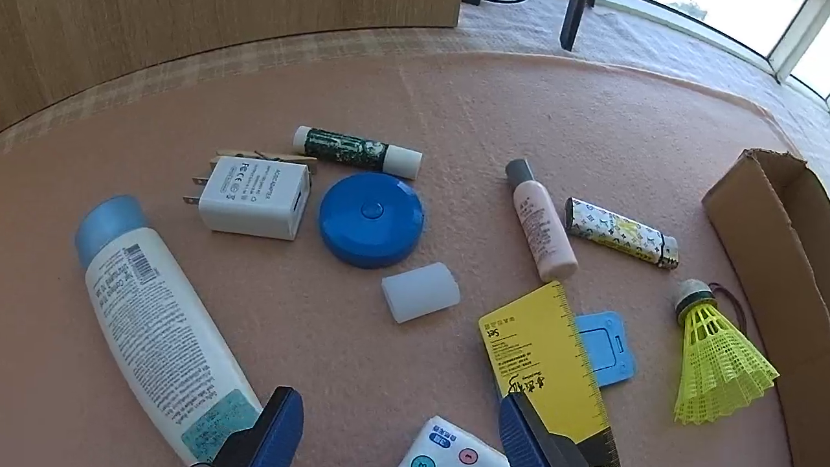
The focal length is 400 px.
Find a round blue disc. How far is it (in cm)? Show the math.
Pixel: (371, 215)
Edges: (319, 223), (423, 217)
Size in pixels = √((423 - 319)² + (223 - 217)²) = 104 px
True size ≈ 4.9 cm
Depth = focal length · true size / size in pixels = 400 · 4.9 / 104 = 18.8 cm
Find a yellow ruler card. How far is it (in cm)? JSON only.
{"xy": [537, 355], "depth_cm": 16.7}
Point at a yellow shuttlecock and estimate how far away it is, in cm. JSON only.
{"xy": [728, 373], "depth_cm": 13.6}
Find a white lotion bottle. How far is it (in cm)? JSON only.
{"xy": [544, 232], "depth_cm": 18.5}
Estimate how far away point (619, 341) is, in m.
0.181
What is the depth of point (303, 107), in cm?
23.1
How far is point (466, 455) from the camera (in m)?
0.129
